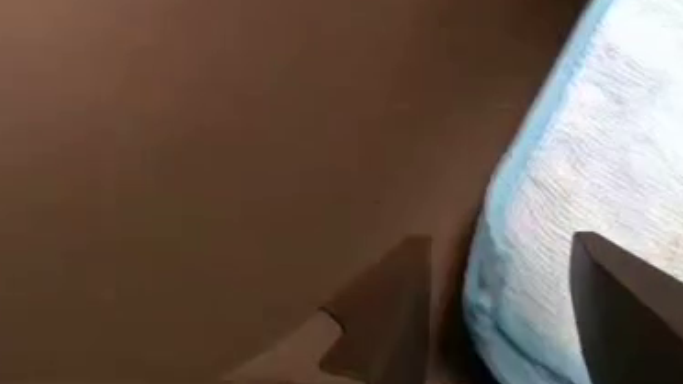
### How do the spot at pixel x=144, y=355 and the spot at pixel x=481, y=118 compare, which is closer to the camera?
spot at pixel x=144, y=355

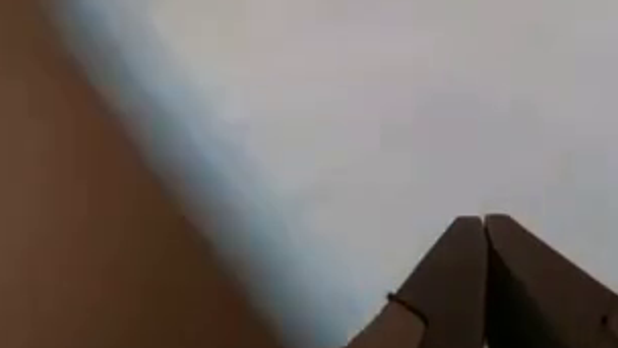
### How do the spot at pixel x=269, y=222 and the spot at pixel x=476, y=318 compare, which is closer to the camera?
spot at pixel x=476, y=318

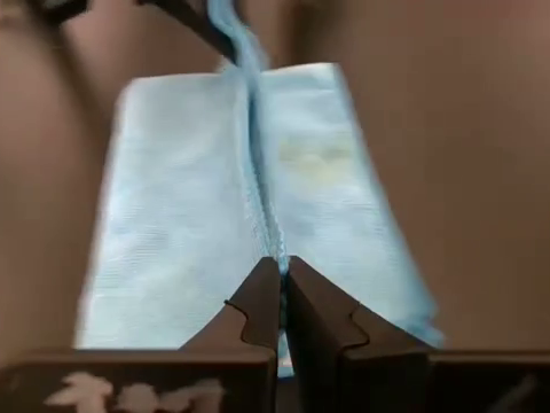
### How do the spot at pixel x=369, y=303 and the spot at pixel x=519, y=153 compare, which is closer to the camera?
spot at pixel x=369, y=303

